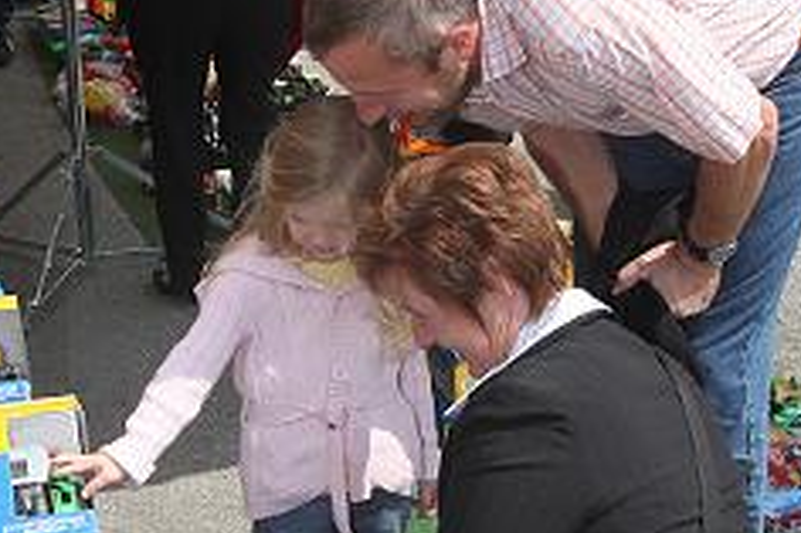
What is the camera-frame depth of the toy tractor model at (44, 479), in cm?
261.7
